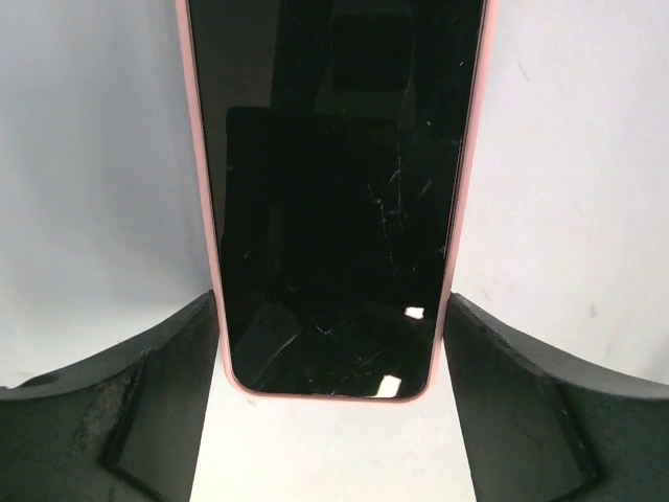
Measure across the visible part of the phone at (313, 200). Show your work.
Actual size ≈ 8.0 cm
Edges: (202, 200), (464, 200)
Size in the image = 464 - 202 = 262 px
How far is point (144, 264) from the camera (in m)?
0.143
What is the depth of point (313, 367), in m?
0.157
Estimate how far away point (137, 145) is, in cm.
12.6
